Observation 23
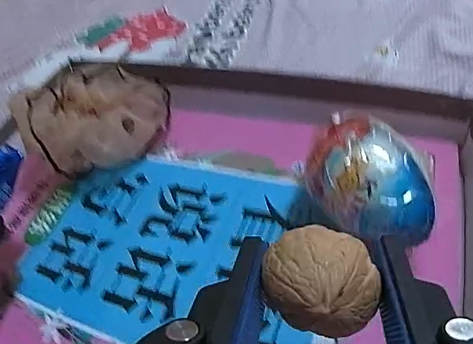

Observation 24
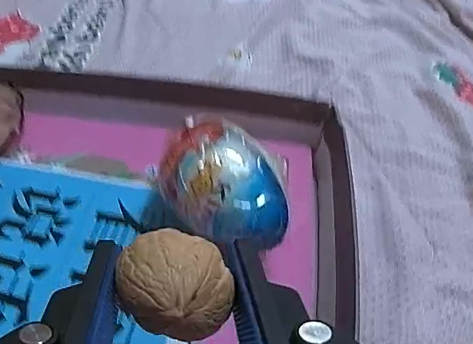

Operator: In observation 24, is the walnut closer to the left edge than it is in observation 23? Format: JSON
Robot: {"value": "yes"}
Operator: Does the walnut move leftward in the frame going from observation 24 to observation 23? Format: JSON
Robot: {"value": "no"}
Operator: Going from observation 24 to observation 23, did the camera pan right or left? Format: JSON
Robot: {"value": "left"}
